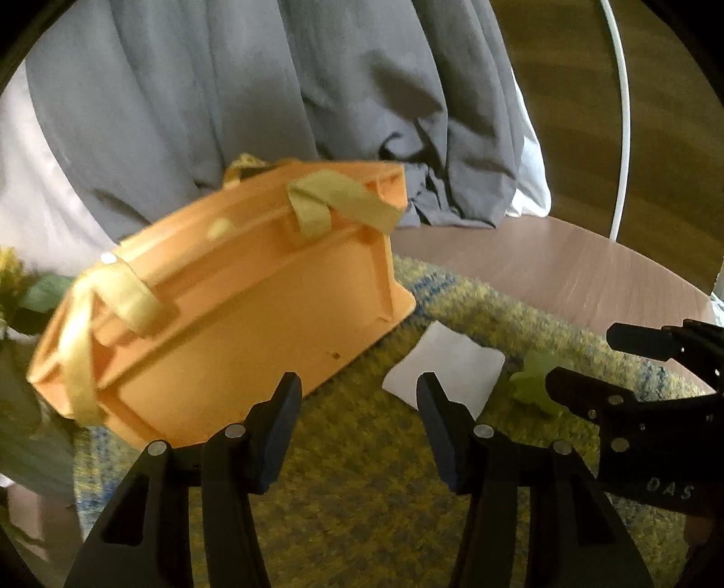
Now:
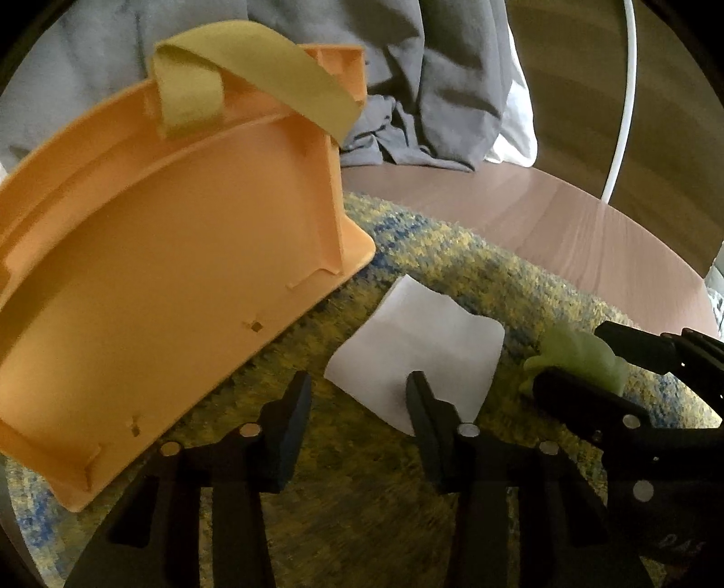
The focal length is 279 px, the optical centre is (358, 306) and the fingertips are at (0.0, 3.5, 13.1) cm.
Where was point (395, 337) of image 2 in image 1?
[427, 362]
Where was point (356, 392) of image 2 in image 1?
[402, 397]
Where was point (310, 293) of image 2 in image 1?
[371, 334]
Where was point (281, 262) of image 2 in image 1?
[354, 314]
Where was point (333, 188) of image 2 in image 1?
[387, 265]
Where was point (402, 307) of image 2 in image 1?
[432, 343]
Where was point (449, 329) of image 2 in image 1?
[464, 357]
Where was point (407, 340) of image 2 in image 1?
[435, 365]
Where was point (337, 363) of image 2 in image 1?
[390, 379]
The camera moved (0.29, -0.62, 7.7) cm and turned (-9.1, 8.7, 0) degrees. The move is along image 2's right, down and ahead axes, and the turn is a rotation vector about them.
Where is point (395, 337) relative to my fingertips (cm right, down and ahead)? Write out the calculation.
In image 1: (427, 362)
Lens distortion: too large to triangulate
Depth ~ 14.1 cm
Right of the camera = (x - centre x) * depth / focal length = (395 - 358) * 14.1 / 279 = 1.9 cm
Down from the camera = (y - centre y) * depth / focal length = (337 - 306) * 14.1 / 279 = 1.6 cm
From the fingertips = (right, down, depth) - fingertips = (1.9, 1.6, 14.1) - (0.0, 3.5, 13.1) = (1.9, -1.9, 1.0) cm
Between the fingers? maybe
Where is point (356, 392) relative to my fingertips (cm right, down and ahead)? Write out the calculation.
In image 1: (402, 397)
Lens distortion: too large to triangulate
Depth ~ 12.3 cm
Right of the camera = (x - centre x) * depth / focal length = (356 - 358) * 12.3 / 279 = -0.1 cm
Down from the camera = (y - centre y) * depth / focal length = (392 - 306) * 12.3 / 279 = 3.8 cm
From the fingertips = (right, down, depth) - fingertips = (-0.1, 3.8, 12.3) - (0.0, 3.5, 13.1) = (-0.1, 0.3, -0.8) cm
Between the fingers? yes
